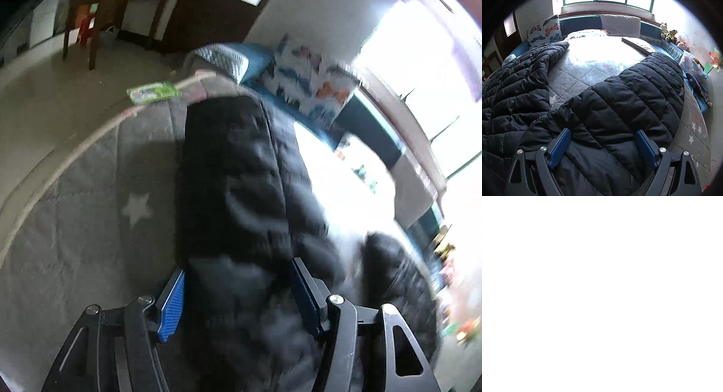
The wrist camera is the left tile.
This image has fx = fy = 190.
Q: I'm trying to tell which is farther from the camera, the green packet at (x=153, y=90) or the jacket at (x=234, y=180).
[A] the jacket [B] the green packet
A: [B]
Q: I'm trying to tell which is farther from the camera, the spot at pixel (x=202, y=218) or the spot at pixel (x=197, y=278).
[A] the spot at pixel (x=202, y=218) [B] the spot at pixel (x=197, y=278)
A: [A]
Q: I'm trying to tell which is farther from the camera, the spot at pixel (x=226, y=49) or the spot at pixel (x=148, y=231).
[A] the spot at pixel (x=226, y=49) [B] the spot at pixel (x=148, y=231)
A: [A]
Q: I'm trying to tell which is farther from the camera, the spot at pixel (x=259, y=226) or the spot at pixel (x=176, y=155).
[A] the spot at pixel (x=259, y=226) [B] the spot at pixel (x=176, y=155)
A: [B]
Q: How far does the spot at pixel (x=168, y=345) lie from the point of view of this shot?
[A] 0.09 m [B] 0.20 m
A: [A]
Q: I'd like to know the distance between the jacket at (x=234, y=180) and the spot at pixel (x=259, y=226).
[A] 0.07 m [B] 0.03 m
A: [B]
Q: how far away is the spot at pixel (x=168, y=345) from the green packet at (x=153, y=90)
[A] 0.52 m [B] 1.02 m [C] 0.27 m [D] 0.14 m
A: [C]
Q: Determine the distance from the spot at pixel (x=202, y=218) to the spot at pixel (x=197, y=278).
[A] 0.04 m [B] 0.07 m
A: [A]
